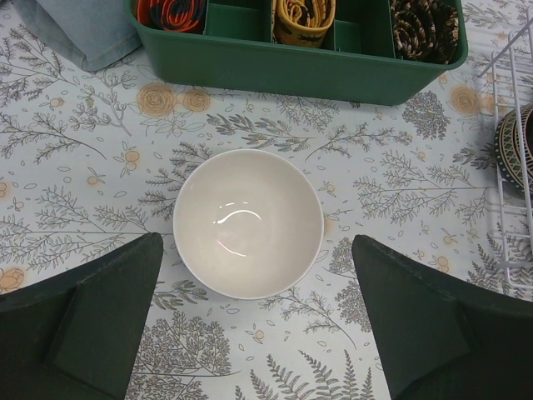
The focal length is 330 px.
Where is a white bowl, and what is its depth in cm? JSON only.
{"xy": [248, 218], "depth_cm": 31.6}
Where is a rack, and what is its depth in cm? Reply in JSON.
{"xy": [511, 64], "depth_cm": 37.3}
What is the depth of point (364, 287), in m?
0.14
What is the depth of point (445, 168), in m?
0.36
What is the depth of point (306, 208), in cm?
27.1
